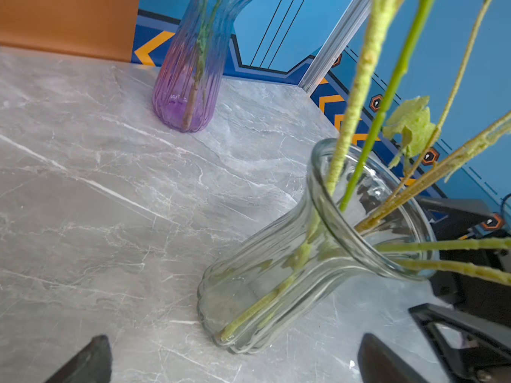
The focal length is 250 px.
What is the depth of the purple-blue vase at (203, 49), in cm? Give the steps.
True size ≈ 7.8 cm
Opposite edges: (173, 38), (225, 58)
Size in pixels = √((225 - 173)² + (58 - 38)²) = 56 px
Depth = focal length × true size / size in pixels = 250 × 7.8 / 56 = 34.8 cm
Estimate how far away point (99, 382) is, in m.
0.08
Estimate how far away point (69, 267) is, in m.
0.26
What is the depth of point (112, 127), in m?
0.38
